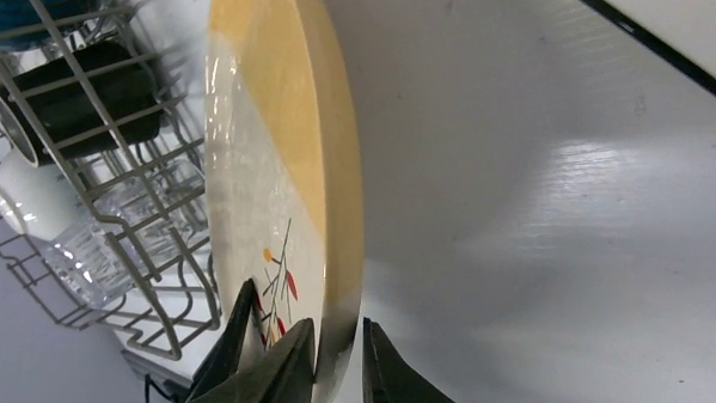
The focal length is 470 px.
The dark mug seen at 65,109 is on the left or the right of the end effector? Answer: left
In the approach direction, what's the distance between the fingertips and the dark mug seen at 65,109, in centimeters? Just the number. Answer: 16.4
